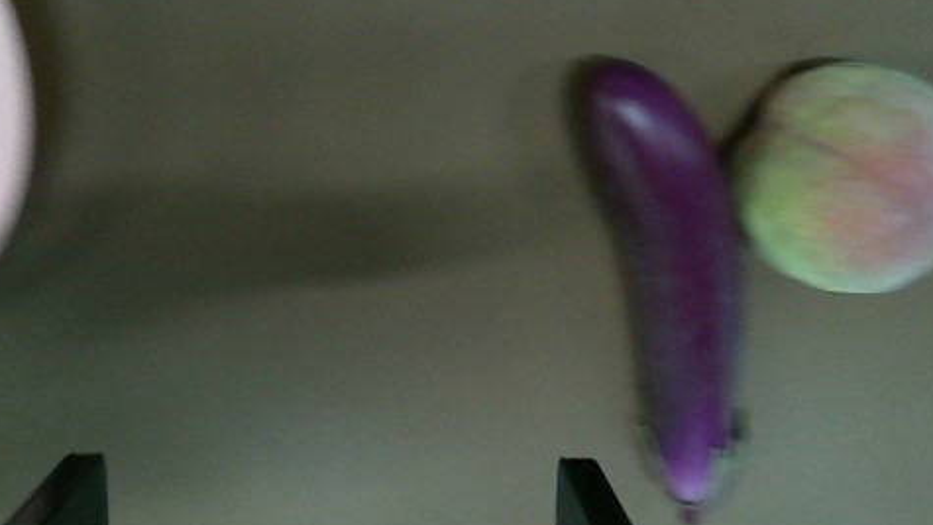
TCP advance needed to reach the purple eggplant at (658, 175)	8.7 centimetres
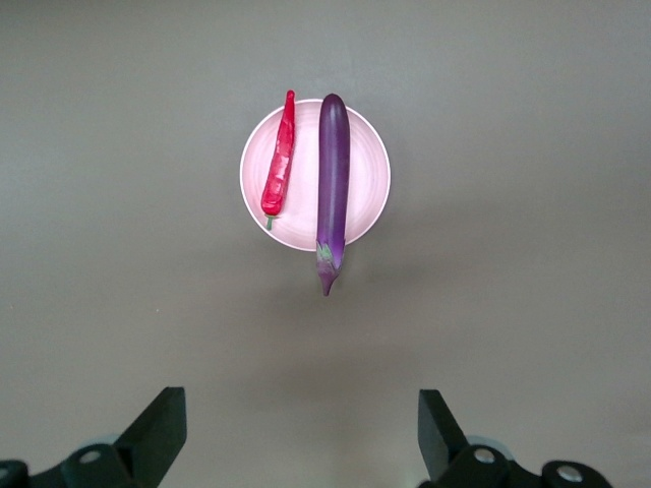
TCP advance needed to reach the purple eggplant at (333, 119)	31.3 centimetres
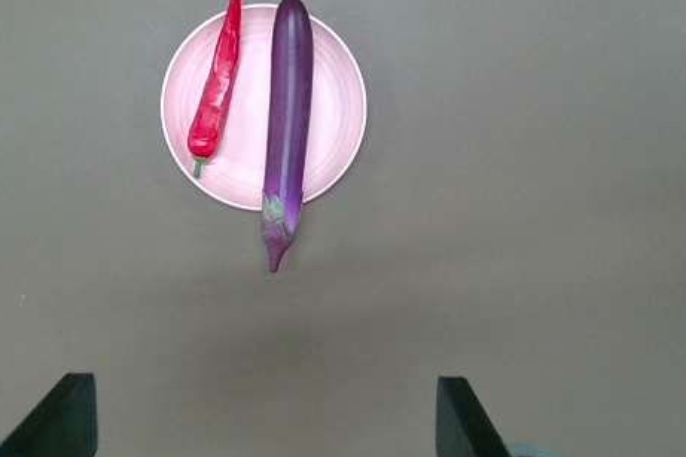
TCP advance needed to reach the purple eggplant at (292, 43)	35.7 centimetres
